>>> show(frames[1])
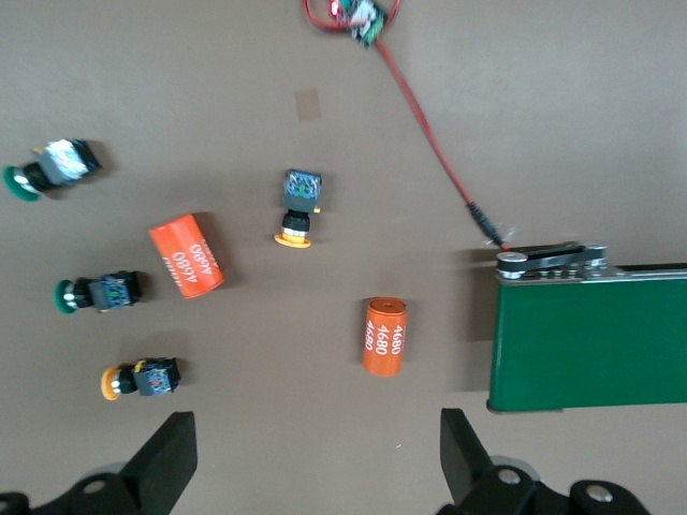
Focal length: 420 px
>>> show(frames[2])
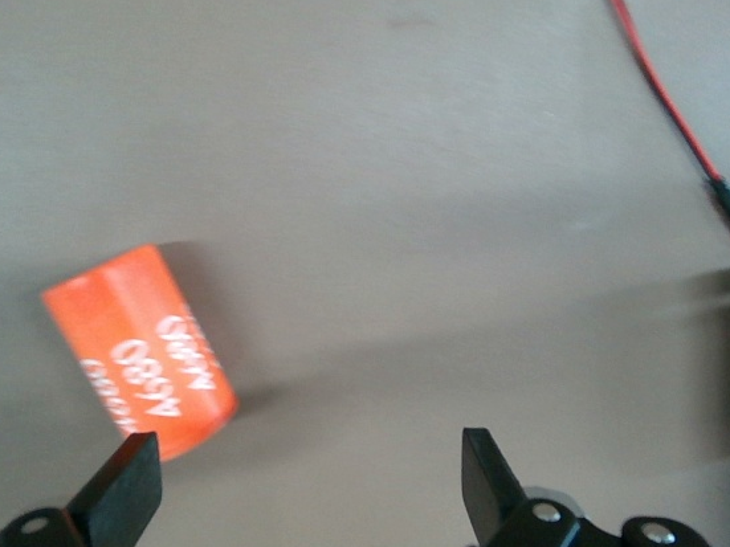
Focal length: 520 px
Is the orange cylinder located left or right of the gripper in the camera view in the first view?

left

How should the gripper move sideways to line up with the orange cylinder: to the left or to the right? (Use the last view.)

left

